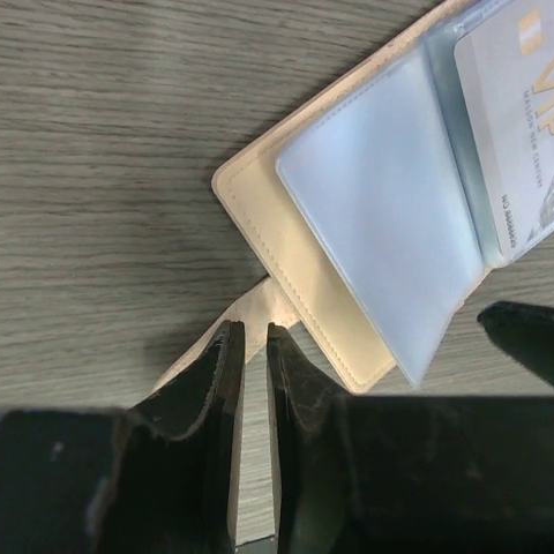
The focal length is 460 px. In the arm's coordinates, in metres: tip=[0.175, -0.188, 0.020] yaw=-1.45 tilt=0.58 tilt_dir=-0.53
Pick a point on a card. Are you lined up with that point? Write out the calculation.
Card: at (531, 62)
Where the gripper would land: (246, 325)
Offset right in the picture ≈ 0.092 m
Offset up in the picture ≈ 0.083 m
Picture right, in the arm's axes = (cos(yaw), sin(yaw)) = (cos(-1.45), sin(-1.45)) = (0.121, -0.993)
Picture up, in the arm's axes = (-sin(yaw), cos(yaw)) = (0.993, 0.121)
Move = offset right × picture right + offset up × picture up = 0.092 × (0.121, -0.993) + 0.083 × (0.993, 0.121) = (0.094, -0.081) m
Target = tip + move = (0.175, -0.188) + (0.094, -0.081) = (0.269, -0.269) m
Length of the move = √(0.094² + (-0.081)²) = 0.124 m
Lined up (within 0.02 m)? 0.124 ≥ 0.02, so no
